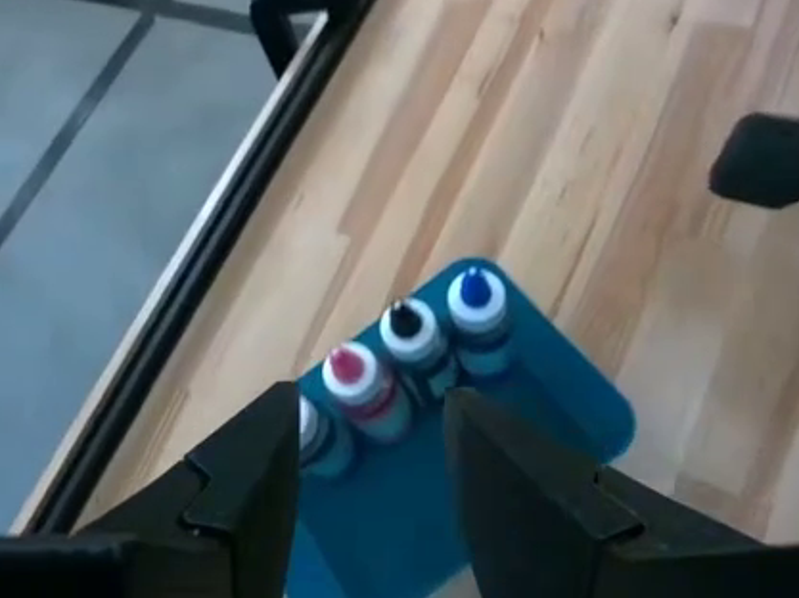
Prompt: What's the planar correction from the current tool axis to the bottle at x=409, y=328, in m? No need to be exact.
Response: Right by 0.03 m, down by 0.06 m

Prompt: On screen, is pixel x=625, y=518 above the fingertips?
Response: No

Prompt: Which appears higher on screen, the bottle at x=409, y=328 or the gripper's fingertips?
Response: The bottle at x=409, y=328

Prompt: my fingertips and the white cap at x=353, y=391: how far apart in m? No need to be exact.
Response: Around 0.20 m

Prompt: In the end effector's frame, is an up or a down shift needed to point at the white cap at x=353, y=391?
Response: Down

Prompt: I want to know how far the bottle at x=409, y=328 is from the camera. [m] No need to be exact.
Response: Around 0.31 m

